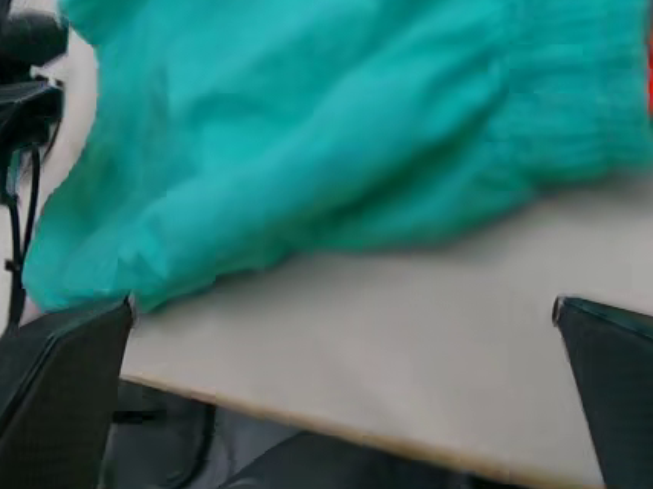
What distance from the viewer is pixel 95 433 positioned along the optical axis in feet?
0.274

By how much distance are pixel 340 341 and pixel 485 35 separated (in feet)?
0.328

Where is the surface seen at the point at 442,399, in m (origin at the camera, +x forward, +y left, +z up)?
(0.159, -0.031, -0.041)

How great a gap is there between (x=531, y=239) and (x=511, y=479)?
0.057 m

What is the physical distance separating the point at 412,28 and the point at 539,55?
44 millimetres

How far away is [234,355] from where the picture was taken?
0.238 metres

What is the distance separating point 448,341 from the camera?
161 millimetres

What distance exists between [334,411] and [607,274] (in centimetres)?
9.4

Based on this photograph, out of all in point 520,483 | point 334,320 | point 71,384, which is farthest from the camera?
point 334,320

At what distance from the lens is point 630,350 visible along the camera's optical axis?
0.267 feet

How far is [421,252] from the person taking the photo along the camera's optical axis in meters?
0.174

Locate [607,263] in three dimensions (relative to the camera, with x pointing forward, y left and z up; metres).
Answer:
(0.133, -0.062, -0.004)

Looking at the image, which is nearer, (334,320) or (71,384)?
(71,384)

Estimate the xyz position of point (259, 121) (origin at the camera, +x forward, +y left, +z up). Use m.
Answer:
(0.223, 0.025, 0.045)

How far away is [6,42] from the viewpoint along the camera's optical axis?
28.1cm

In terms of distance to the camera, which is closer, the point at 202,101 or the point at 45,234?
the point at 202,101

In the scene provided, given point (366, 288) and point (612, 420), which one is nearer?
point (612, 420)

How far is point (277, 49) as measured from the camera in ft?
0.682

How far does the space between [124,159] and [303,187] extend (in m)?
0.195

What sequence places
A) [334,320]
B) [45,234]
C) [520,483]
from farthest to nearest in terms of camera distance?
[45,234]
[334,320]
[520,483]

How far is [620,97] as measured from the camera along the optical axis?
0.125 m

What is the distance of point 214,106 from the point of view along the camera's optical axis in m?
0.240

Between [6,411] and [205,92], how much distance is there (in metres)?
0.198
